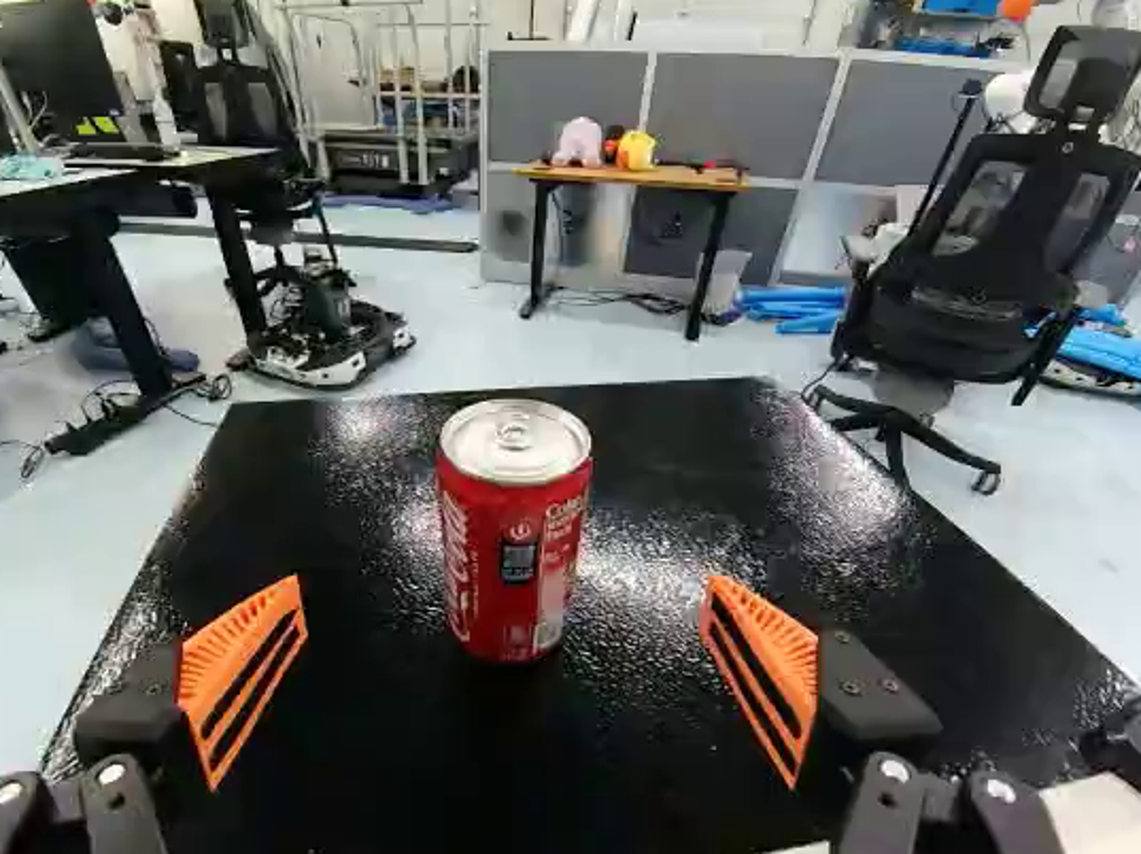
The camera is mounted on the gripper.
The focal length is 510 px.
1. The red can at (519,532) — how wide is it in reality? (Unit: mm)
Looks like 53 mm.
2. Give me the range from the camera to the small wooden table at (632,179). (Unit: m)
Looks like 2.188 m.
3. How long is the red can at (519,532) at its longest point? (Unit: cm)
It's about 11.5 cm long.
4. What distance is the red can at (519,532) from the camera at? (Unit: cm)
Looks like 18.2 cm.
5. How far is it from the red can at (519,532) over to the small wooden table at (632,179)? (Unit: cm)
Approximately 246.6 cm.
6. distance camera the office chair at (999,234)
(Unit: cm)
Roughly 122.5 cm.
